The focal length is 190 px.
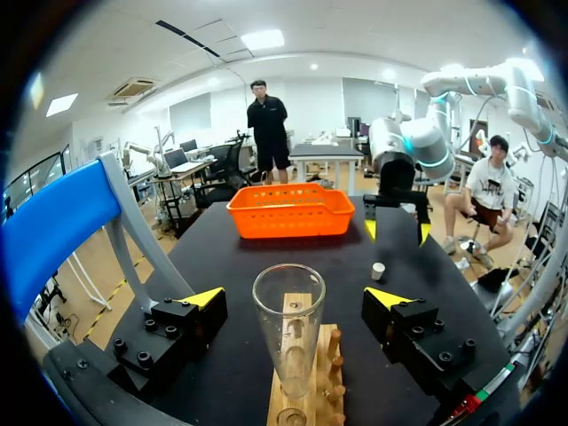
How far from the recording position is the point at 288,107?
4.346 metres

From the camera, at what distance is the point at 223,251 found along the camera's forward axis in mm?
411

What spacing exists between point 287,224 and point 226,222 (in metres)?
0.214

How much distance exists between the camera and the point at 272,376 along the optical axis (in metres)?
0.173

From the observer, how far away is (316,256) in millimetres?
382

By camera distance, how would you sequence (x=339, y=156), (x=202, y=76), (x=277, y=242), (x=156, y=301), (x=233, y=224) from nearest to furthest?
1. (x=156, y=301)
2. (x=277, y=242)
3. (x=233, y=224)
4. (x=339, y=156)
5. (x=202, y=76)

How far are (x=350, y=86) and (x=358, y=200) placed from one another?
5157mm

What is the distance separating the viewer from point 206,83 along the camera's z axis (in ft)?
10.841

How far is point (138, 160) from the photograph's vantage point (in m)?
3.539

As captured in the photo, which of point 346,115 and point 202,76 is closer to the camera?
point 202,76

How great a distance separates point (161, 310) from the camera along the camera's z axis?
5.7 centimetres

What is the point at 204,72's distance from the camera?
2.569m

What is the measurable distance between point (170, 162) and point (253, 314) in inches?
84.36

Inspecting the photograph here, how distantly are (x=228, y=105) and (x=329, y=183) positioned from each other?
4161 mm

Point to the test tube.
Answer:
(289, 329)

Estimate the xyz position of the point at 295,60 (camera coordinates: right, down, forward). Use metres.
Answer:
(0.061, -3.222, 2.743)

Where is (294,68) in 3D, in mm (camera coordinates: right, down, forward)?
(30, -3518, 3274)

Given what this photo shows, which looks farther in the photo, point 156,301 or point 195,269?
point 195,269
